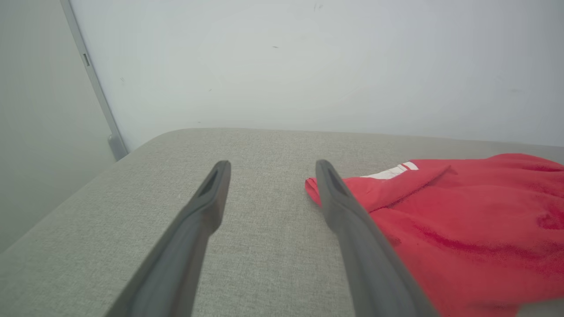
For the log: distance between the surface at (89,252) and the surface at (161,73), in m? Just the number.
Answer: 0.596
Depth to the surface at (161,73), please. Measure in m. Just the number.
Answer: 0.677
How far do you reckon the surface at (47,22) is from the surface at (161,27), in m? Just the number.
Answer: 0.301
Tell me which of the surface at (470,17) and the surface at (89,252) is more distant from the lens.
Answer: surface at (470,17)
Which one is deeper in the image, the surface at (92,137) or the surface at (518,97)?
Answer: surface at (92,137)
